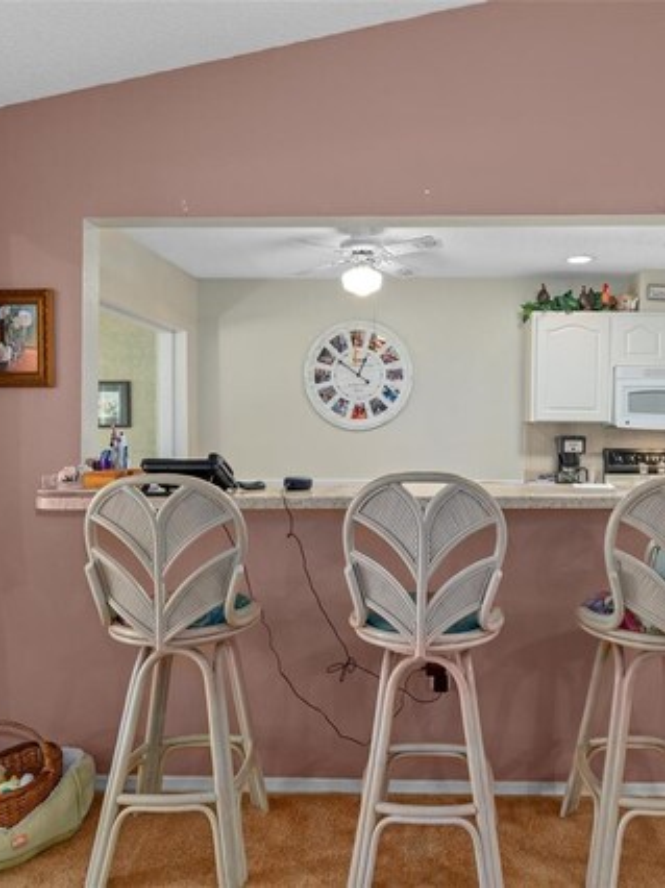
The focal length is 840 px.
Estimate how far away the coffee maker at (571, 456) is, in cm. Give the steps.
Opposite edges: (570, 435), (570, 483)
Physical size ≈ 33.1 cm
Size in pixels = 483 − 435 = 48 px
Distance = focal length × physical size ÷ size in pixels = 840 × 33.1 ÷ 48 = 579.2 cm
